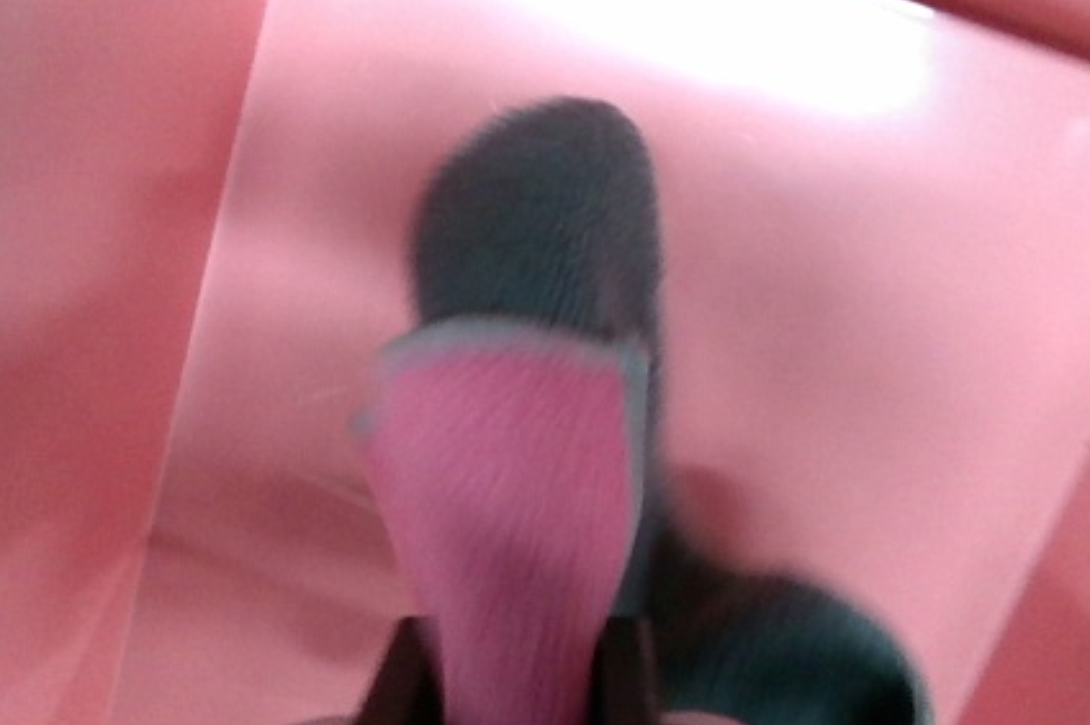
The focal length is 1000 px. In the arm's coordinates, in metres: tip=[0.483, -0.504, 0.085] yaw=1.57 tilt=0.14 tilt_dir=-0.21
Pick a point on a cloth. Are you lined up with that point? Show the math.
Cloth: at (512, 546)
Spot straight below the gripper: (524, 666)
Gap right in the image ≈ 0.001 m
Gap up in the image ≈ 0.033 m
Image right, in the arm's axes = (cos(yaw), sin(yaw)) = (cos(1.57), sin(1.57)) = (0.001, 1.000)
Image up, in the arm's axes = (-sin(yaw), cos(yaw)) = (-1.000, 0.001)
Move = gap right * image right + gap up * image up = 0.001 * (0.001, 1.000) + 0.033 * (-1.000, 0.001) = (-0.033, 0.001) m
Goal = tip + move = (0.483, -0.504) + (-0.033, 0.001) = (0.450, -0.503) m
Length of the move = sqrt((-0.033)^2 + 0.001^2) = 0.033 m
Lined up (within 0.02 m)? 0.033 >= 0.02, so no
